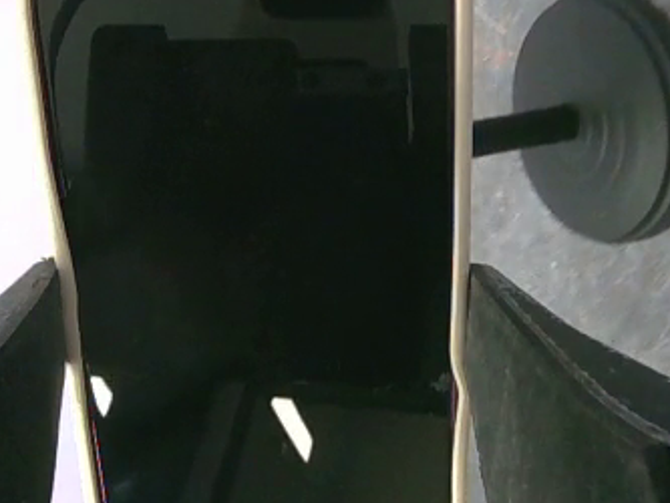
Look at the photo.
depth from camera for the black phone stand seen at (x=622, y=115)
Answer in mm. 317
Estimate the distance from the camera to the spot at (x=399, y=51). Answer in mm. 128
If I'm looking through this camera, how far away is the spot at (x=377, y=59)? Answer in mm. 128
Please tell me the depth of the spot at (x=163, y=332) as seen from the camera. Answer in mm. 144
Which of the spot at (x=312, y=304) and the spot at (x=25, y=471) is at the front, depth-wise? spot at (x=25, y=471)
